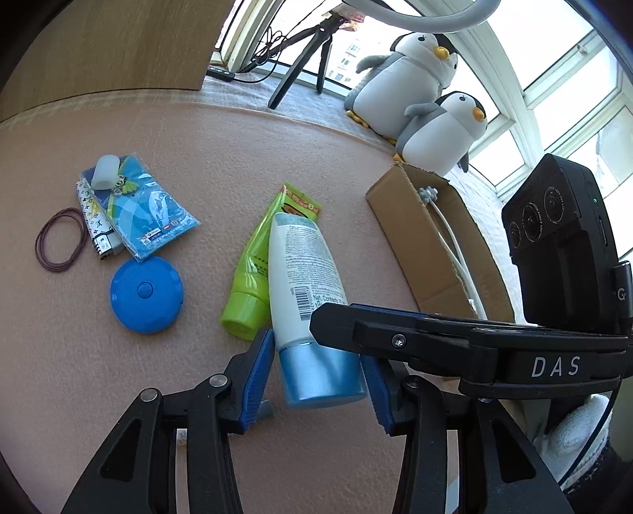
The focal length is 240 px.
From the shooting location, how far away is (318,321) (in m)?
0.10

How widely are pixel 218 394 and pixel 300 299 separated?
0.07 metres

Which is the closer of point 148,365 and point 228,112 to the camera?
point 148,365

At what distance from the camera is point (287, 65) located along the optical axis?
374 millimetres

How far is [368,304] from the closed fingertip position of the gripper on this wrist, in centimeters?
10.3

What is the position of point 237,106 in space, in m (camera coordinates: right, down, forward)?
(-0.110, -0.223, 0.265)

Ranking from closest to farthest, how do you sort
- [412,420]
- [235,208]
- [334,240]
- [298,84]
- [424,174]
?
1. [412,420]
2. [235,208]
3. [334,240]
4. [424,174]
5. [298,84]

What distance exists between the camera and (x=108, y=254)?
0.388ft

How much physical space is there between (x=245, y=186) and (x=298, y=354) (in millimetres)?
165

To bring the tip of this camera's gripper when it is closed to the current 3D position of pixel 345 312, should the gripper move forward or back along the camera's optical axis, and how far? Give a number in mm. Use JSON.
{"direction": "back", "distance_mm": 32}

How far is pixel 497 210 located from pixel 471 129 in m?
0.88

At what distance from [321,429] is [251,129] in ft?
1.03

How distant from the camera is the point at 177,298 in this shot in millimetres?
129

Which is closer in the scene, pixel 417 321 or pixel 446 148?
pixel 417 321

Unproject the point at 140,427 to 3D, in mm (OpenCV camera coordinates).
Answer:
(-58, 51, 51)

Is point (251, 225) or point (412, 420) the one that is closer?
point (412, 420)

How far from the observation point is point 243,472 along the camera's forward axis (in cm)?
10.8

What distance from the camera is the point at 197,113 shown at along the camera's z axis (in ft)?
0.73

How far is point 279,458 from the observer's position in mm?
124

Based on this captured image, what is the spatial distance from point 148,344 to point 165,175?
14.2 centimetres

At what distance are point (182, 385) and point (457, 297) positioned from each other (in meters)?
0.24

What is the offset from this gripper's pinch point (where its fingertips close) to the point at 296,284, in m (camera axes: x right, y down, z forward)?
(-0.011, -0.027, 0.001)

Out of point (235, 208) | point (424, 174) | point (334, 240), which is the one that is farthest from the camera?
point (424, 174)

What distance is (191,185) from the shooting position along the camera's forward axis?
0.593 ft

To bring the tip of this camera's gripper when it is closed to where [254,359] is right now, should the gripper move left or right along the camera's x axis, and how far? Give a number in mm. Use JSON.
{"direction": "left", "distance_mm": 26}

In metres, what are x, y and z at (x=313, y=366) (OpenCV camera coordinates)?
(-0.002, 0.044, 0.104)

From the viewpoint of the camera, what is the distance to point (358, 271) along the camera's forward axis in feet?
0.77
